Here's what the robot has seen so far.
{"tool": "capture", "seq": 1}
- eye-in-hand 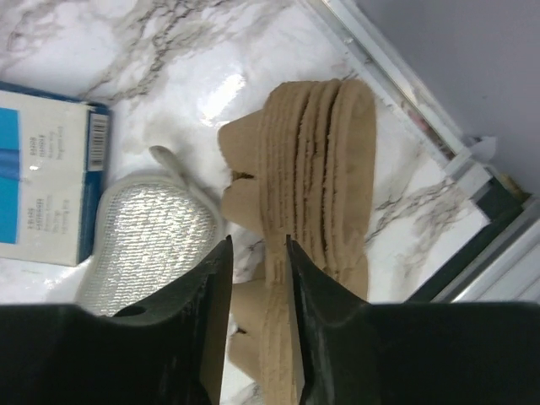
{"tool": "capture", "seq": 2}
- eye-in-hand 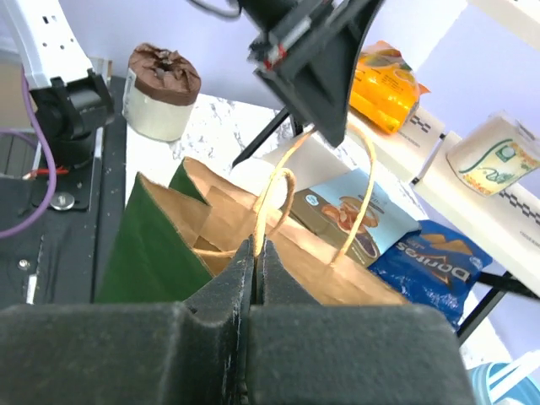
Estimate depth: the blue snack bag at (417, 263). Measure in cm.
59.9
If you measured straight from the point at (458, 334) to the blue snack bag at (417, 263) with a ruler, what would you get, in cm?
13.4
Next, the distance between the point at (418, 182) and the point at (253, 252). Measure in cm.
39.3
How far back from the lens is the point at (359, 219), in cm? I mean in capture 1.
20.7
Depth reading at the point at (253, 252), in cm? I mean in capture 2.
12.8
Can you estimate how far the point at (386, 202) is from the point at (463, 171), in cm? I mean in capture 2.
18.9
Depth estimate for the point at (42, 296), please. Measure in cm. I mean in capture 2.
38.5
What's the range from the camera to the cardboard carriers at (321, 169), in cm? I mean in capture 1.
15.4
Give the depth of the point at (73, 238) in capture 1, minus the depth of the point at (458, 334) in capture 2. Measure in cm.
-33.5
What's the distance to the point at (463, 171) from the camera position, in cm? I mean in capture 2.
50.3
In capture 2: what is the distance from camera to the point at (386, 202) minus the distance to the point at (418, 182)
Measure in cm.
22.0
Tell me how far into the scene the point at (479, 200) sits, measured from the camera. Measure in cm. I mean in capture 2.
49.2
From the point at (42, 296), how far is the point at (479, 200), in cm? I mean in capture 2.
60.1
